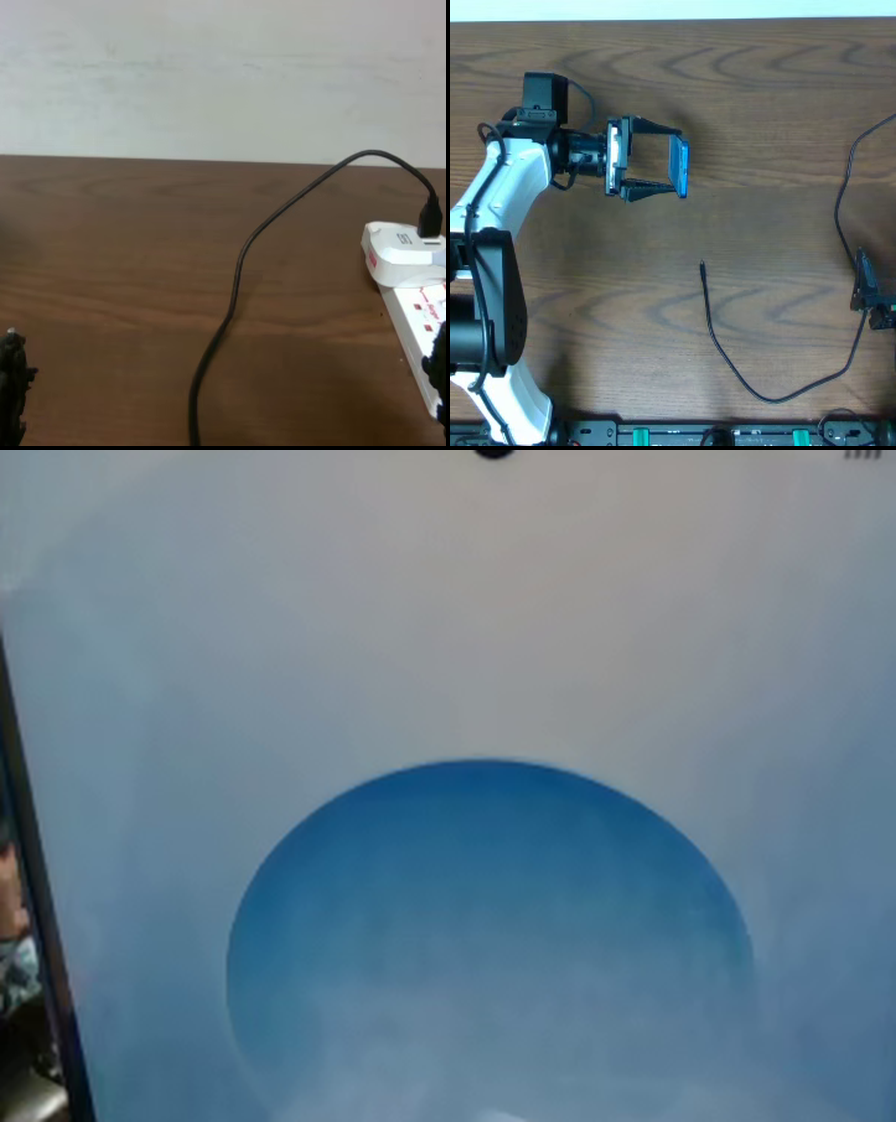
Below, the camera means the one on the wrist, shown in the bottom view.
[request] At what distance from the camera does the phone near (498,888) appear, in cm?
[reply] 8 cm
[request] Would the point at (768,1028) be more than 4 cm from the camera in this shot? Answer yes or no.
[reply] yes
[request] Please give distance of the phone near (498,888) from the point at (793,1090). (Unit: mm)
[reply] 33 mm
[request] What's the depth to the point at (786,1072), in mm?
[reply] 84 mm
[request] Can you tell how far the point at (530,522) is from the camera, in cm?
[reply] 7 cm
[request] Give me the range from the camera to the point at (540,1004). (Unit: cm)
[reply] 8 cm
